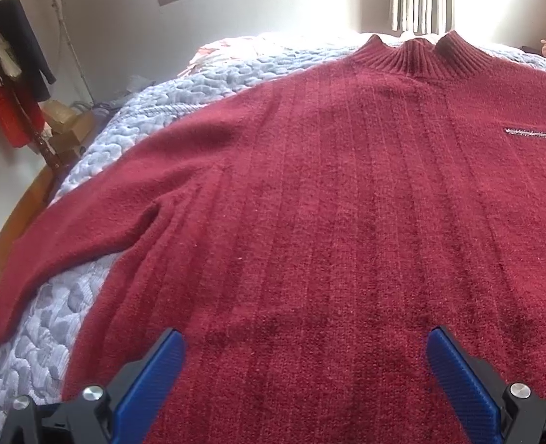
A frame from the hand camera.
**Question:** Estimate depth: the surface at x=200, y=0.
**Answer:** 143.3 cm.

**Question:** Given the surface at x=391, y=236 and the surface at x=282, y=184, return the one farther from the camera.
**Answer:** The surface at x=282, y=184.

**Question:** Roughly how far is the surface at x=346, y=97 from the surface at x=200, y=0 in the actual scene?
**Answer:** 180.7 cm.

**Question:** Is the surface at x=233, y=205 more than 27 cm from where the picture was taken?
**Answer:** No.

